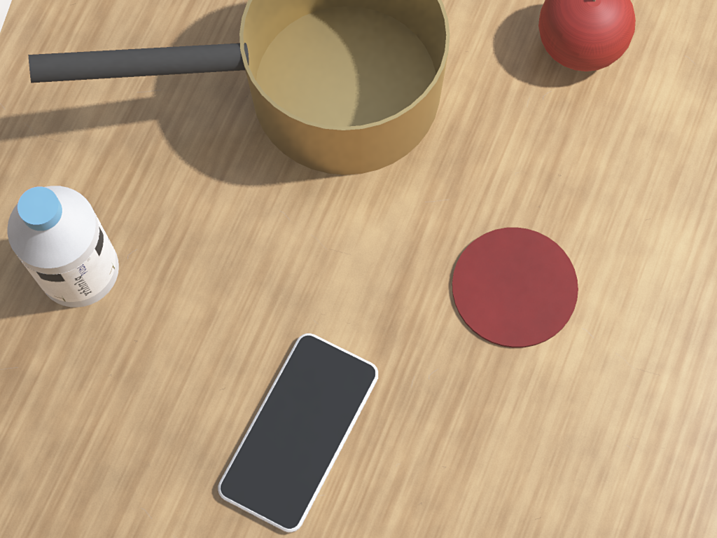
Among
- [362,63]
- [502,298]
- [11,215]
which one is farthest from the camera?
[362,63]

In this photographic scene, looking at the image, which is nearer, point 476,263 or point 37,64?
point 37,64

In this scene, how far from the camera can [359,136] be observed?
3.415 feet

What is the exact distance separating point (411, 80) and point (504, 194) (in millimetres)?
132

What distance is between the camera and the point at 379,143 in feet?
3.490

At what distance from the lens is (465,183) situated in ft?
3.657

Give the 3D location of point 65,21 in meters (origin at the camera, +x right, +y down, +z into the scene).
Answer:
(-0.262, -0.221, 1.168)

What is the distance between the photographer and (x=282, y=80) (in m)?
1.143

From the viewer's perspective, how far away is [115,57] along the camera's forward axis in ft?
3.375

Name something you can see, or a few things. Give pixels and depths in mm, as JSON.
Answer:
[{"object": "pot", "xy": [311, 75], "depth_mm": 1144}, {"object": "bottle", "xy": [63, 245], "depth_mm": 979}]

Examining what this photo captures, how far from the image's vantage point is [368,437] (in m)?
1.043

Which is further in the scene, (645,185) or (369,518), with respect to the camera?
(645,185)

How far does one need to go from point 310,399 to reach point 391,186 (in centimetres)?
19.9

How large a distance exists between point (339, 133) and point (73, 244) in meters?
0.224

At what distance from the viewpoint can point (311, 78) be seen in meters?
1.143

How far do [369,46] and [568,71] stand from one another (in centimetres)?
17.6

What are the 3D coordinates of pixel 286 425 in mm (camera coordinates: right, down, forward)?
(-57, 124, 1038)

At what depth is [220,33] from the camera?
1163mm
